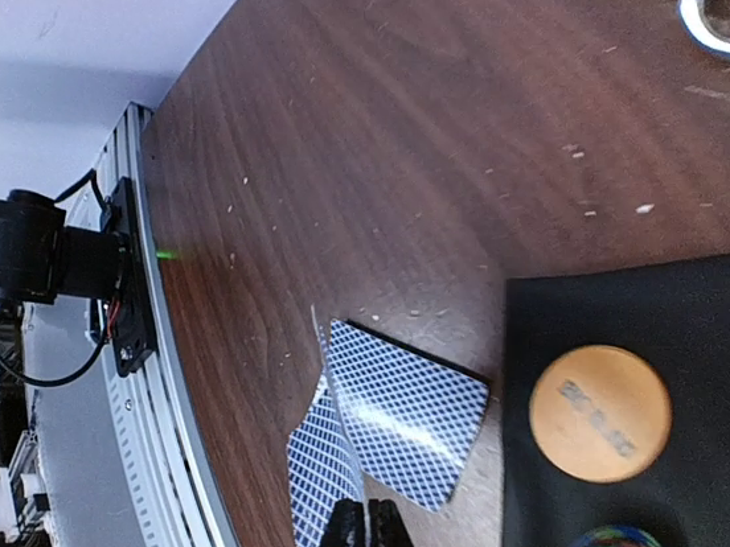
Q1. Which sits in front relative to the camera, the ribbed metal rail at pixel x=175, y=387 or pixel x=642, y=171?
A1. Pixel x=642, y=171, by the look of it.

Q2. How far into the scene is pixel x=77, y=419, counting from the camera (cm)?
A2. Somewhere near 44.2 cm.

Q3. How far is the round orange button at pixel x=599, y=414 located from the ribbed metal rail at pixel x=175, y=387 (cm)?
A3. 28.6 cm or so.

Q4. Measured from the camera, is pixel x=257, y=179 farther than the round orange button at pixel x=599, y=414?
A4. yes

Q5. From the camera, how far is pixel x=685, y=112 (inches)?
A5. Close to 5.3 in.

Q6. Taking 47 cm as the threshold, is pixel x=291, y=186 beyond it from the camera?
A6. no

